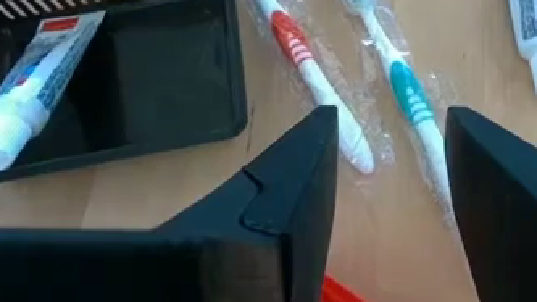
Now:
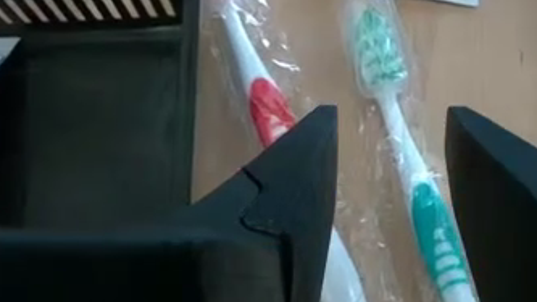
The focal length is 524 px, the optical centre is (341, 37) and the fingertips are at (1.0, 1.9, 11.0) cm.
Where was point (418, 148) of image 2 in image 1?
[389, 38]
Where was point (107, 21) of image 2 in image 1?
out of view
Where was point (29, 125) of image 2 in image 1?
[123, 68]
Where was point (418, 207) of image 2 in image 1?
[394, 75]
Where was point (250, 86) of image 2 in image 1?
[270, 16]
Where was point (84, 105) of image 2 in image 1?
[159, 49]
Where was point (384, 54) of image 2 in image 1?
out of view
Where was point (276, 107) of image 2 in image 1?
[290, 27]
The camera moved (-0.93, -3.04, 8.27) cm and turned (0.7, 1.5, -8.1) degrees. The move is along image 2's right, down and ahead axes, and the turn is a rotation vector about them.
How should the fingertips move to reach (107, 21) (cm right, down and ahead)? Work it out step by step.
Match in image 1: out of view, so can't triangulate
Depth by eye ≈ 19.9 cm
Right of the camera = (x - centre x) × depth / focal length = (107 - 341) × 19.9 / 524 = -8.9 cm
Down from the camera = (y - centre y) × depth / focal length = (21 - 37) × 19.9 / 524 = -0.6 cm
From the fingertips = (right, down, depth) - fingertips = (-8.9, -0.6, 19.9) - (1.0, 1.9, 11.0) = (-9.9, -2.5, 8.9) cm
Between the fingers? no
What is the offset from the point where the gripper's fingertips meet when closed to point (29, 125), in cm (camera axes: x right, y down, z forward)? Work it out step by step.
Match in image 1: (123, 68)
Lens distortion: small
With the camera's turn undone = (123, 68) rotated by (-0.7, -1.5, 8.1) degrees = (104, 42)
Shift in y = 42 - 125 = -83 px
Pixels from centre = 42 - 37 = 5 px
Depth = (focal length × move down - pixels from centre × move ahead) / shift = (524 × (-3.04) - 5 × 8.27) / (-83) = (-1592.96 - 41.35) / (-83) = -1634.31 / (-83) = 19.7 cm
Right of the camera = (x - centre x) × depth / focal length = (29 - 341) × 19.7 / 524 = -11.7 cm
Down from the camera = (y - centre y) × depth / focal length = (125 - 37) × 19.7 / 524 = 3.3 cm
From the fingertips = (right, down, depth) - fingertips = (-11.7, 3.3, 19.7) - (1.0, 1.9, 11.0) = (-12.7, 1.4, 8.7) cm
Between the fingers? no
